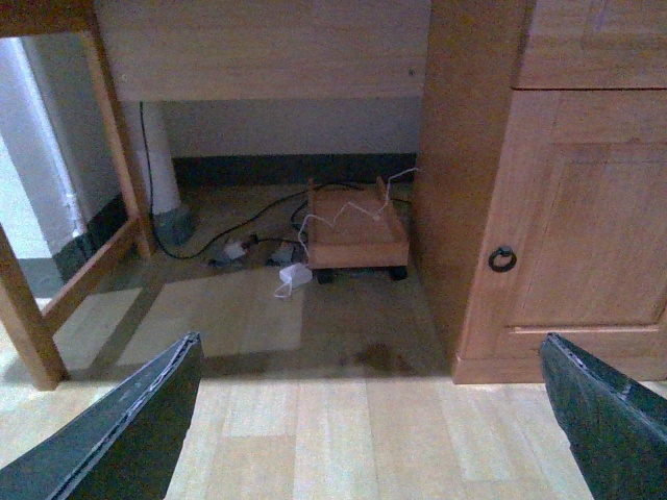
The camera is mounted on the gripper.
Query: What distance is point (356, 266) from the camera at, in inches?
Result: 42.2 inches
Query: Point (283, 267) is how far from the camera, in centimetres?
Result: 112.8 centimetres
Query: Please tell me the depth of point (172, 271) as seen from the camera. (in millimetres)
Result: 1111 millimetres
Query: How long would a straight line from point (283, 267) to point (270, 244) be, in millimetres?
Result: 129 millimetres
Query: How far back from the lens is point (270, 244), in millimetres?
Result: 1228 millimetres
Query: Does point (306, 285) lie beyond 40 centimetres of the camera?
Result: Yes
